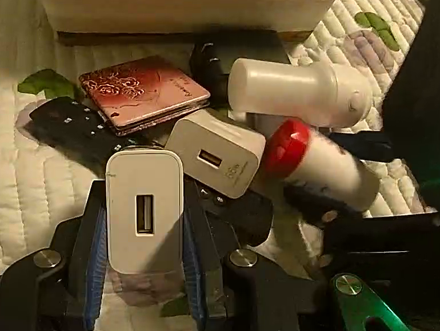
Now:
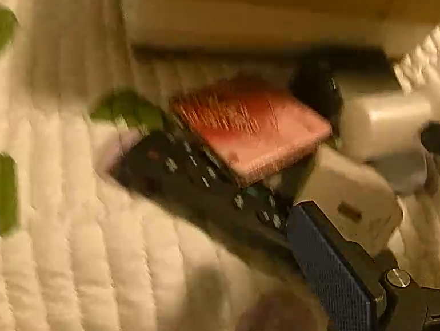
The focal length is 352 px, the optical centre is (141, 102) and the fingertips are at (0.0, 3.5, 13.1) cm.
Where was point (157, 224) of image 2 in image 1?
[56, 165]
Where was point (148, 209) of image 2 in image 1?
[51, 154]
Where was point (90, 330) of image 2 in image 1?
[4, 246]
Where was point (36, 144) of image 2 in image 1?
out of view
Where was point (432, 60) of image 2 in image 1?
[339, 41]
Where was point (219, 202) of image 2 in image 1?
[105, 149]
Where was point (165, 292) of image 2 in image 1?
[58, 214]
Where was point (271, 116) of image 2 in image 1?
[157, 84]
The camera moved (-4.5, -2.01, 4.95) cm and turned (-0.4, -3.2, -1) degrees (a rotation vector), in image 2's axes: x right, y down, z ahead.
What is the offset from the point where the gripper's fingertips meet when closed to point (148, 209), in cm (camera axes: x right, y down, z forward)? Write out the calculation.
Same point in image 1: (51, 154)
Lens distortion: small
Without the rotation = (51, 154) rotated by (0.4, 3.2, 1) degrees = (71, 149)
Shift in x = 71 - 148 = -77 px
Pixels from centre = 71 - 141 = -70 px
Depth = (focal length * move right - pixels from centre * move ahead) / shift = (352 * (-4.5) - (-70) * 4.95) / (-77) = (-1584 - (-346.5)) / (-77) = -1237.5 / (-77) = 16.1 cm
Right of the camera = (x - centre x) * depth / focal length = (148 - 141) * 16.1 / 352 = 0.3 cm
Down from the camera = (y - centre y) * depth / focal length = (209 - 102) * 16.1 / 352 = 4.9 cm
Offset = (right, down, depth) - fingertips = (0.3, 4.9, 16.1) - (0.0, 3.5, 13.1) = (0.3, 1.4, 3.0) cm
Between the fingers? no
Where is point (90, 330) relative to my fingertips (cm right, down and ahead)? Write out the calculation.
Same point in image 1: (4, 246)
Lens distortion: too large to triangulate
Depth by eye: about 12.3 cm
Right of the camera: about -2.2 cm
Down from the camera: about 9.5 cm
Offset = (right, down, depth) - fingertips = (-2.2, 9.5, 12.3) - (0.0, 3.5, 13.1) = (-2.2, 6.0, -0.8) cm
Between the fingers? no
